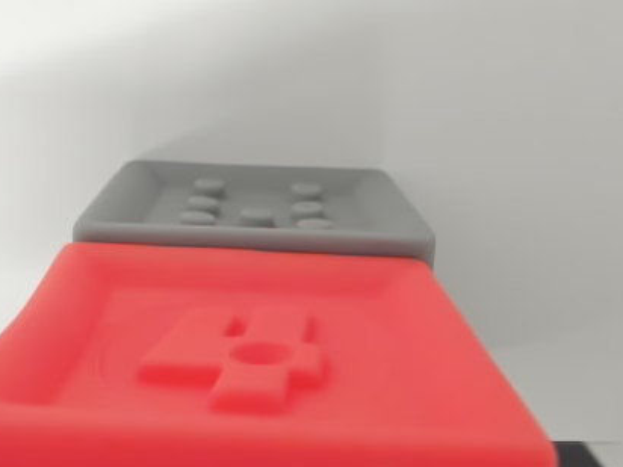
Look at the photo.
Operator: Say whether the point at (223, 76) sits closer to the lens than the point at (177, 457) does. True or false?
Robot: false
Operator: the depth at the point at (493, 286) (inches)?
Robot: 7.0 in
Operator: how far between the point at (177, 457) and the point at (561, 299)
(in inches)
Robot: 5.2 in
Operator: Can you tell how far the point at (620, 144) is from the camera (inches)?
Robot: 6.7 in
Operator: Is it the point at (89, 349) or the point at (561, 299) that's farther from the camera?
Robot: the point at (561, 299)
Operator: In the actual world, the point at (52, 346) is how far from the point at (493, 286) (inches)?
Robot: 4.6 in
